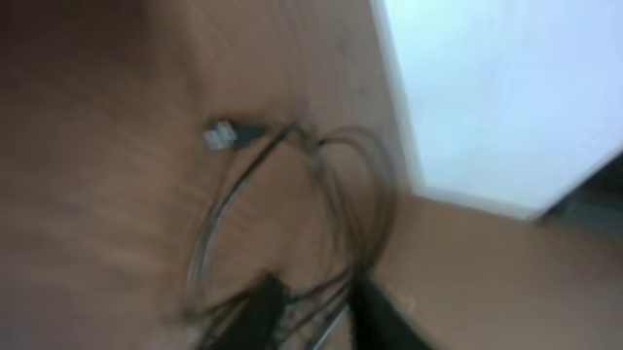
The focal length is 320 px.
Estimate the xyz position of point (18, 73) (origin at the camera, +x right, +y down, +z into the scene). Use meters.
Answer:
(-0.100, -0.034, 0.106)

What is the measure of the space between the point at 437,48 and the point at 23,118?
457mm

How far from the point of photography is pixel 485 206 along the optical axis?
1015 mm

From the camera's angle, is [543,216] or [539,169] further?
[543,216]

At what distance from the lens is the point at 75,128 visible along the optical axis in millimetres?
124

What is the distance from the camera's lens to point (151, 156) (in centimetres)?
15.6

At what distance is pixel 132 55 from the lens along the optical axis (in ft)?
0.451

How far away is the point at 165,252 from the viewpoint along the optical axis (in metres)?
0.176

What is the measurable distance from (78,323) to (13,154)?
81 mm

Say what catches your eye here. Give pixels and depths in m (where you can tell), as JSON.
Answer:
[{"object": "cables", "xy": [321, 165]}, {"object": "small plug", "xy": [219, 135], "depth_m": 0.193}]

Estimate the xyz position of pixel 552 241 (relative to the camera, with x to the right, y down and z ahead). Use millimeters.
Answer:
(697, 194, 914)

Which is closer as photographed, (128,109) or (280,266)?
(128,109)

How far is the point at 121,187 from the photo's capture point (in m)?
0.145

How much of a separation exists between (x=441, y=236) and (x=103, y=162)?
41.56 inches

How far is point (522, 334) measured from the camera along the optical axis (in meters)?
0.872

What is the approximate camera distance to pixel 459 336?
0.931 meters

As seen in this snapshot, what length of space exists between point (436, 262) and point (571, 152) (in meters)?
0.550

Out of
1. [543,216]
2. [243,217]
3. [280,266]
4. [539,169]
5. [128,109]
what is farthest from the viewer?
[543,216]
